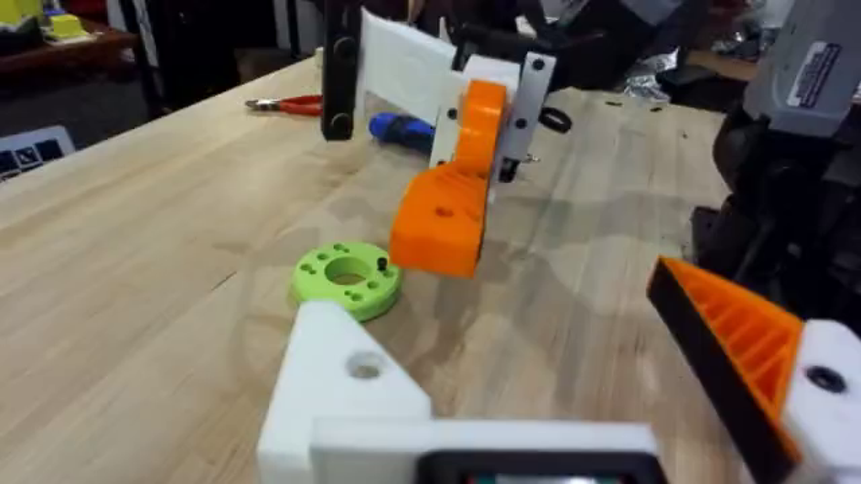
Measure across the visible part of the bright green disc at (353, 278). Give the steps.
Actual span ≈ 8.9 cm
Opposite edges: (299, 261), (397, 292)
Span in the image = √((397 - 299)² + (292 - 261)²) = 103 px
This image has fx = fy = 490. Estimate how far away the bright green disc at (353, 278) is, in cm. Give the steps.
Depth = focal length × actual span / span in the image = 490 × 8.9 / 103 = 42.3 cm
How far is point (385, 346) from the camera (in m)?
0.372
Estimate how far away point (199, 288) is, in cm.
41.2
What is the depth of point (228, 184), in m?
0.552
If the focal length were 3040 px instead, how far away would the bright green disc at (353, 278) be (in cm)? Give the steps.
Depth = focal length × actual span / span in the image = 3040 × 8.9 / 103 = 262.7 cm
